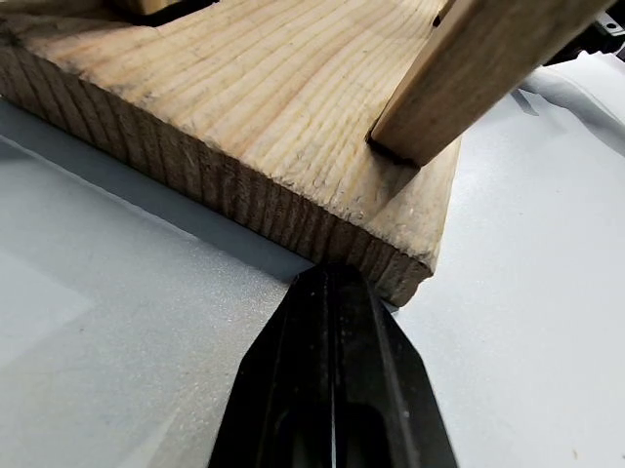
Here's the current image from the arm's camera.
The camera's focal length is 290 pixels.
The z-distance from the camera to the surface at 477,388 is 0.089m.
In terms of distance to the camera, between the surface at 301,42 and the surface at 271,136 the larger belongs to the surface at 301,42.
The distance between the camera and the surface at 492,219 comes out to 0.133m.
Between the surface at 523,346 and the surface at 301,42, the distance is 0.142m.
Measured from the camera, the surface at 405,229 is 0.082m away.
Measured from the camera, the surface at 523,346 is 0.101m away.
